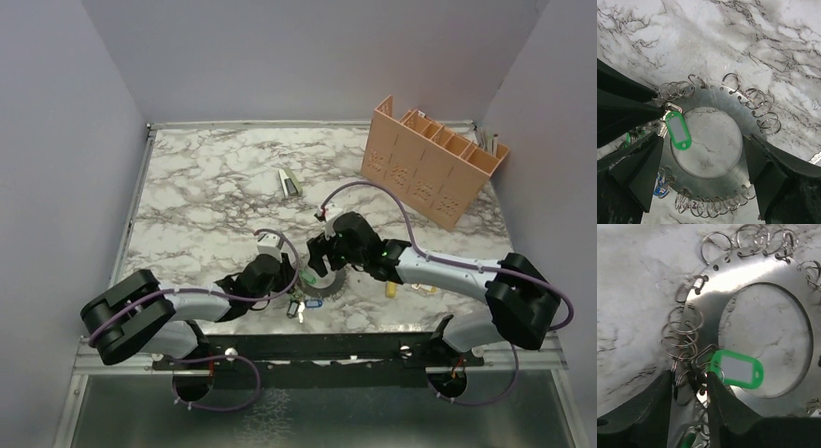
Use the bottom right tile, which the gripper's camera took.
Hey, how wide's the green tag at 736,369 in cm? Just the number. 2.3
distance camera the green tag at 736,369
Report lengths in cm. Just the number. 16.8
